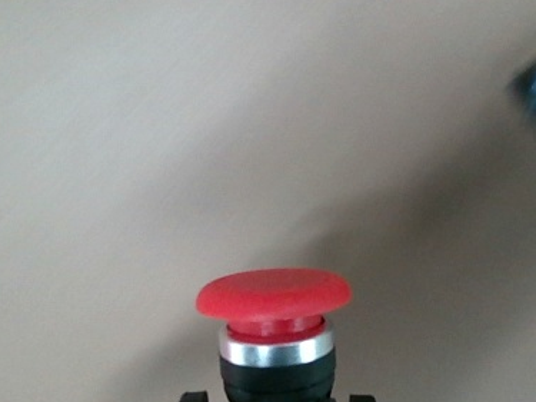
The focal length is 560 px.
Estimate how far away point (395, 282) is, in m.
0.230
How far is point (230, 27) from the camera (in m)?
0.207
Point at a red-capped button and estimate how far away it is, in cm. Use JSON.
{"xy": [270, 305], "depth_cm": 13.2}
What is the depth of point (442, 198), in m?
0.225
